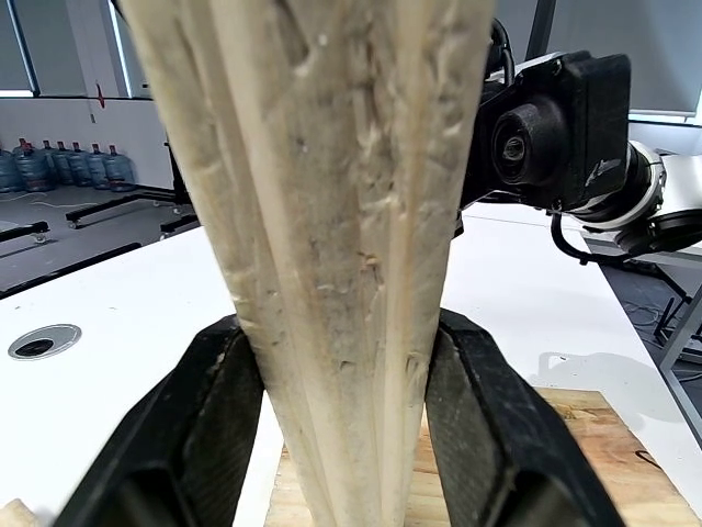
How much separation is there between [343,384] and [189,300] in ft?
1.112

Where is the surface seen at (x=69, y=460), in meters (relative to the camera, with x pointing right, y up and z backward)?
(-0.177, -0.109, -0.207)

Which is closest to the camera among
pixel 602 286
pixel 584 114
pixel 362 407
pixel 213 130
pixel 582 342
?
pixel 213 130

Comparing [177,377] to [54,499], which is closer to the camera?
[177,377]

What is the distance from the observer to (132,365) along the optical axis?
28.1cm

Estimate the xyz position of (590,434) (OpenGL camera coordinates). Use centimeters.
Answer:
(16.8, -10.3, -23.3)

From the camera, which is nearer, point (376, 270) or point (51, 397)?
point (376, 270)

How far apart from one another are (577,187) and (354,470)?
146mm

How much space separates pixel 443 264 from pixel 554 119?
0.386ft

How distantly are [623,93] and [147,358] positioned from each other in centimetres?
35.3

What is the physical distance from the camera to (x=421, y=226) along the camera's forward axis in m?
0.056

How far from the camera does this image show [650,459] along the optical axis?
0.219m

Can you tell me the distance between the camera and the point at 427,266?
60 millimetres

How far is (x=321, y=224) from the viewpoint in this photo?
0.180 feet

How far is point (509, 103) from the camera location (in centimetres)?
14.3

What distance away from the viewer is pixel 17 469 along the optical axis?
0.197 m

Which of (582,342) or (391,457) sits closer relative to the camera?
(391,457)

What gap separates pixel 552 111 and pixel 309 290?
136 millimetres

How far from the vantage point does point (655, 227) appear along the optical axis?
0.792ft

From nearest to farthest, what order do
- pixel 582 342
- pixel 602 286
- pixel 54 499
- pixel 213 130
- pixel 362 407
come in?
pixel 213 130 < pixel 362 407 < pixel 54 499 < pixel 582 342 < pixel 602 286

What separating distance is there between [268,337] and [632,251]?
30.6 cm

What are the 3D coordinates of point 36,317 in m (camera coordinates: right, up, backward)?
(-0.301, -0.029, -0.317)

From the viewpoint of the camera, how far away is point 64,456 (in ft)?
0.686
